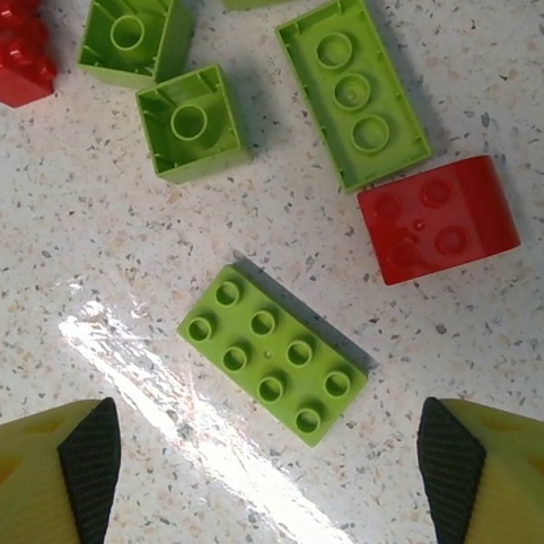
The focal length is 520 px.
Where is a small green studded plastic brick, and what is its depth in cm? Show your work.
Location: (237, 326)
Edge pixels: (201, 298), (341, 413)
Span in pixels = √((341 − 201)² + (413 − 298)²) = 181 px
True span ≈ 6.2 cm
Depth = focal length × true span ÷ span in pixels = 520 × 6.2 ÷ 181 = 17.8 cm
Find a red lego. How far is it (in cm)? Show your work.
Location: (440, 218)
Edge pixels: (372, 241), (505, 198)
Span in pixels = √((505 − 372)² + (241 − 198)²) = 140 px
True span ≈ 4.5 cm
Depth = focal length × true span ÷ span in pixels = 520 × 4.5 ÷ 140 = 16.7 cm
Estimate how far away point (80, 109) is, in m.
0.209
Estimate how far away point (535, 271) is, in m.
0.173
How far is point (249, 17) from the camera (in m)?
0.197
